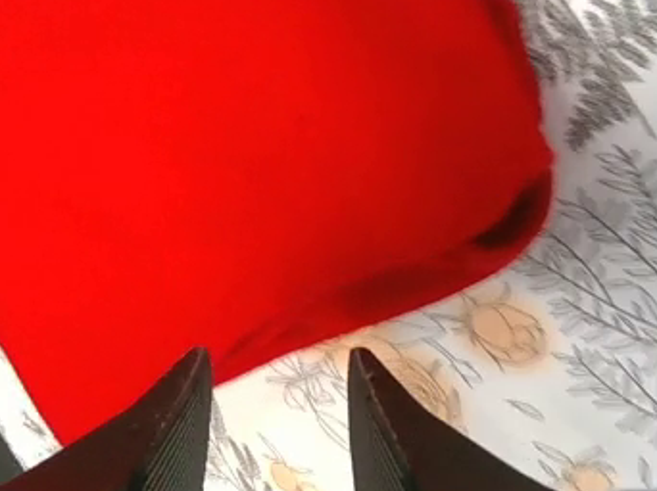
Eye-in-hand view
How far do I need to slide sideways to line up with the red cloth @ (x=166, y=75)? Reply in plain English.
Answer: From here, 0.029 m to the left.
What's the approach distance from the fingertips to the red cloth? Reply in plain English.
Answer: The red cloth is 0.077 m ahead.
